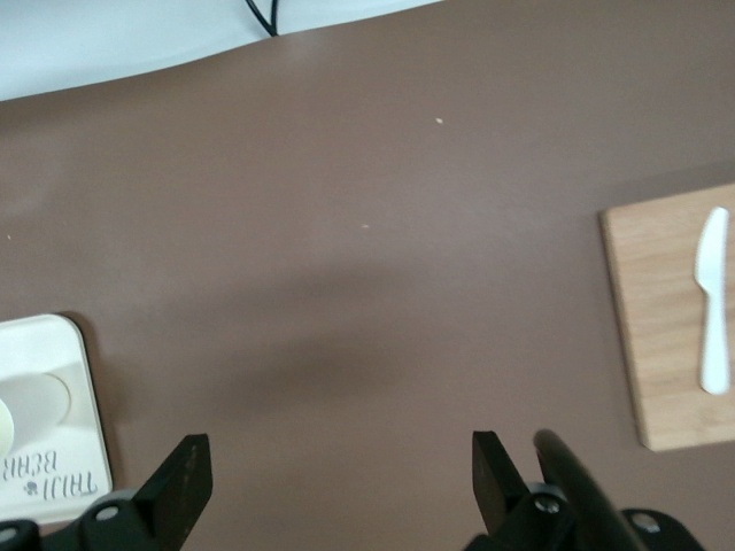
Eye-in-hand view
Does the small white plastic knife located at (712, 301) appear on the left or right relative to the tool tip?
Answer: right
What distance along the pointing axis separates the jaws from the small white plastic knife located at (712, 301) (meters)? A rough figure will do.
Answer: 0.25 m
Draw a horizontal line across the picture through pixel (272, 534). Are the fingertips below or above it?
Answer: above
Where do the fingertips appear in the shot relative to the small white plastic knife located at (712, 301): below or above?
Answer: below
